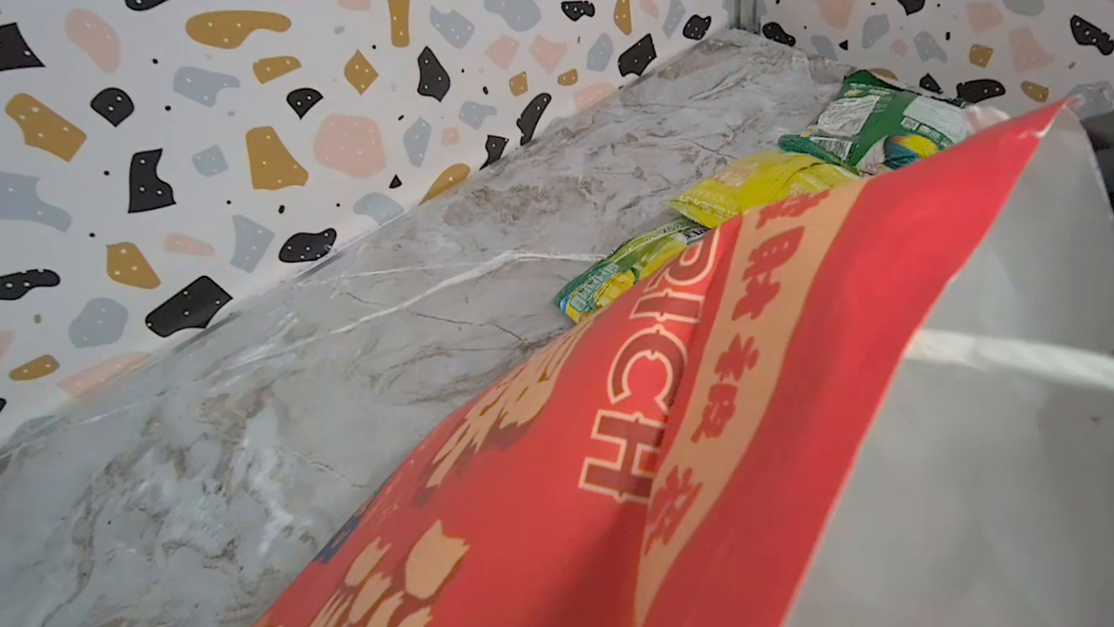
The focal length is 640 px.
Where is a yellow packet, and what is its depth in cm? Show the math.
Position in the image: (769, 176)
Edge pixels: (676, 209), (824, 160)
Apparent span = √((824 - 676)² + (209 - 160)²) = 156 px
Actual span ≈ 11.8 cm
Distance from the camera = focal length · actual span / apparent span = 640 · 11.8 / 156 = 48.4 cm
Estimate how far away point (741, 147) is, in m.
0.583
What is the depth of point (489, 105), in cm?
61.2
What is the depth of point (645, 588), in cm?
9.5
